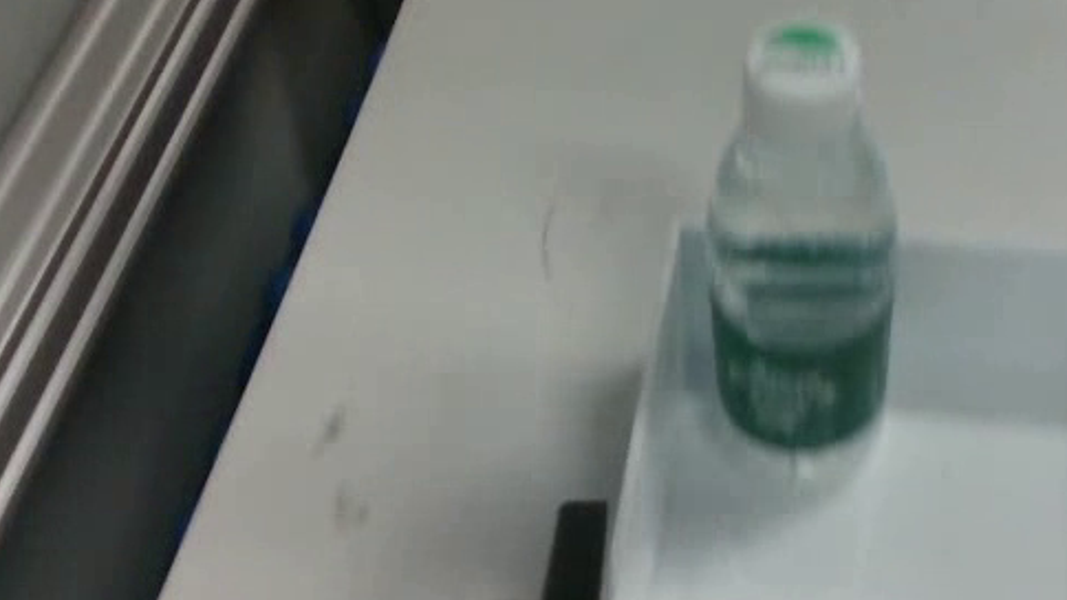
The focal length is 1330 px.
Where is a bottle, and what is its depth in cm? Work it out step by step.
Pixel: (801, 250)
Opposite edges: (708, 240), (893, 240)
Size in pixels = 893 - 708 = 185 px
Actual size ≈ 5.5 cm
Depth = focal length × actual size / size in pixels = 1330 × 5.5 / 185 = 39.5 cm
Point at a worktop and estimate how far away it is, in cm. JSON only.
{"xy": [523, 104], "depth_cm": 61.5}
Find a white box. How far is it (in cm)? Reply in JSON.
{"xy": [1008, 523], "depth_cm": 46.9}
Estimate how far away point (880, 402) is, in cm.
46.7
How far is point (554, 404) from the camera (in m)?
0.515
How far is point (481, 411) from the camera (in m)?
0.516
